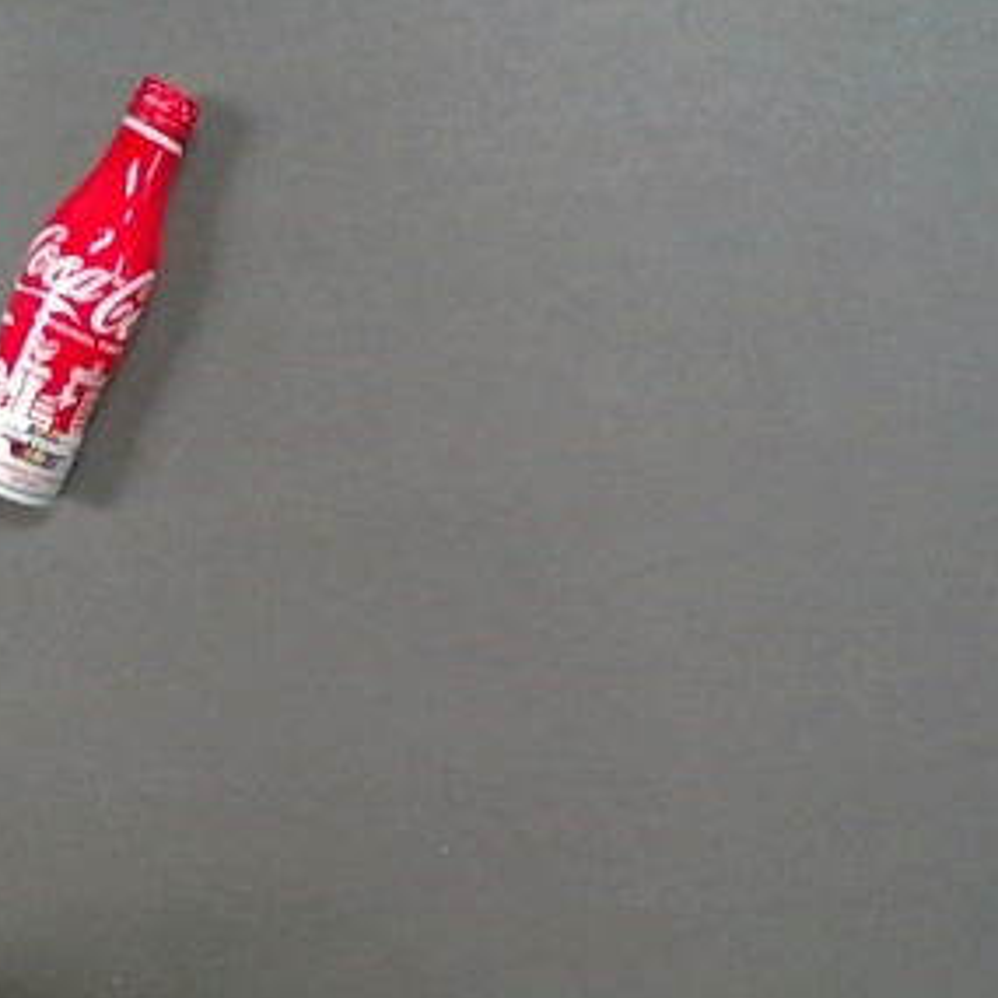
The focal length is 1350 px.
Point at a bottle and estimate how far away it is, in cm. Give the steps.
Pixel: (92, 260)
Endpoints: (25, 264), (137, 314)
Span in pixels = √((137 − 25)² + (314 − 264)²) = 123 px
Actual span ≈ 5.1 cm
Distance = focal length × actual span ÷ span in pixels = 1350 × 5.1 ÷ 123 = 56.0 cm
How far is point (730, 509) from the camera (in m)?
0.637
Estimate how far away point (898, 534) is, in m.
0.640
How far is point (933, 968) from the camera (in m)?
0.682
